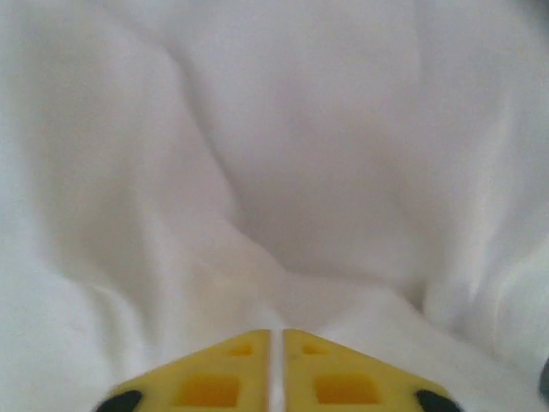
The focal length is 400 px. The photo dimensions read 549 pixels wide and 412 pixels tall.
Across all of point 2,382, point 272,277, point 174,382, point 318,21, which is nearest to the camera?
point 174,382

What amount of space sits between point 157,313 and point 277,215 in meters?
0.056

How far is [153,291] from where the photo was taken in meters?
0.134

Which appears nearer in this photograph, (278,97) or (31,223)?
(278,97)

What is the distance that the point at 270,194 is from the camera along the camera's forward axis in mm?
118

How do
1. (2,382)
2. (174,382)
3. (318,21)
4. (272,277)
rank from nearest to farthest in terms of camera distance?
(174,382) → (318,21) → (272,277) → (2,382)

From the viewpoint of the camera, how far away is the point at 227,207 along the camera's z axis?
12.1 cm

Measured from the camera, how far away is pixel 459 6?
9.6 centimetres

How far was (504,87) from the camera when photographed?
101 millimetres

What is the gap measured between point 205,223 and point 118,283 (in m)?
0.040

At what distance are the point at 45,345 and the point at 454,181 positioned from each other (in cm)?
15.3

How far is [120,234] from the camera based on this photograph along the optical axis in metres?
0.129

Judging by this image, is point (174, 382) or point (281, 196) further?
point (281, 196)

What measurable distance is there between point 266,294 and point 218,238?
2.4 centimetres

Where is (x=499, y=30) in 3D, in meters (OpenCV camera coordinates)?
(0.056, -0.044, 0.097)

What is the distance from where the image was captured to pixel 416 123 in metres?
0.107

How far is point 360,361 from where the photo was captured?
0.074 m

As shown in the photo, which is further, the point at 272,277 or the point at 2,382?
the point at 2,382

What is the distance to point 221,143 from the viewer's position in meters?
0.115

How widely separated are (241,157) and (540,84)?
0.267 feet

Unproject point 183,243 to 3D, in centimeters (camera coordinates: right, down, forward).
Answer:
(-2.9, 1.2, 12.7)

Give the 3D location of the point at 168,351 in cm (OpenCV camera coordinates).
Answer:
(-3.8, 5.2, 14.2)

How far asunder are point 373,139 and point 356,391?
6.5 centimetres
